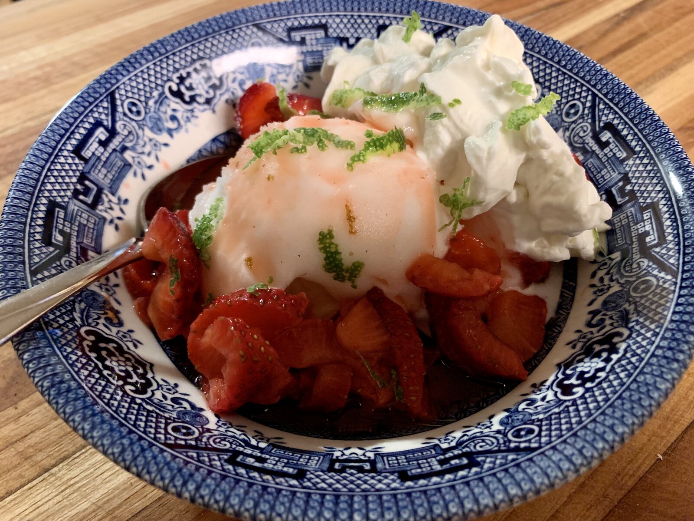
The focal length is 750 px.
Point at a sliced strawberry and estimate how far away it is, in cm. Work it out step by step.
Location: (402, 349)
Edge pixels: (380, 289), (422, 413)
Size in the image = √((422 - 380)² + (413 - 289)²) = 131 px
Actual size ≈ 3.5 cm
Depth = focal length × actual size / size in the image = 750 × 3.5 / 131 = 20.0 cm
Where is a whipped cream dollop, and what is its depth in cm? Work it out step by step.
Location: (477, 132)
Edge pixels: (361, 40), (596, 245)
Size in the image = √((596 - 361)² + (245 - 40)²) = 312 px
Actual size ≈ 8.6 cm
Depth = focal length × actual size / size in the image = 750 × 8.6 / 312 = 20.7 cm
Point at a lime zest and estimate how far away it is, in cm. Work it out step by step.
Location: (295, 139)
Edge pixels: (248, 146), (353, 142)
Size in the image = √((353 - 248)² + (146 - 142)²) = 105 px
Actual size ≈ 2.9 cm
Depth = focal length × actual size / size in the image = 750 × 2.9 / 105 = 20.7 cm
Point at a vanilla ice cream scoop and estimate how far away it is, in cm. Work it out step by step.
Location: (319, 212)
Edge pixels: (191, 218), (443, 214)
Size in the image = √((443 - 191)² + (218 - 214)²) = 252 px
Actual size ≈ 6.9 cm
Depth = focal length × actual size / size in the image = 750 × 6.9 / 252 = 20.5 cm
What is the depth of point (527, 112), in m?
0.199
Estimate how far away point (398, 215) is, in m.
0.206
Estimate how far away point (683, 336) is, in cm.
17.2
